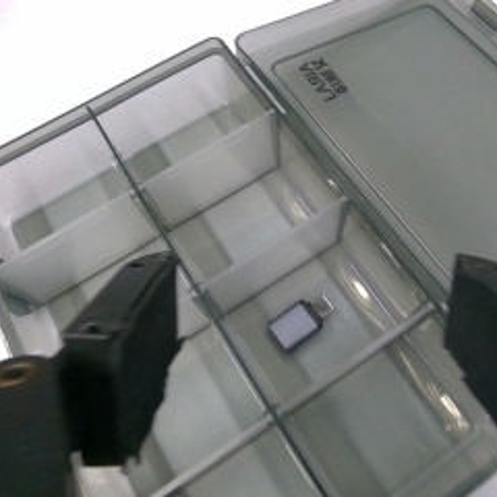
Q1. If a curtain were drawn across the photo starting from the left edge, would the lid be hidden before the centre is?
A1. no

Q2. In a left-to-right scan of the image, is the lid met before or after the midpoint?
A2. after

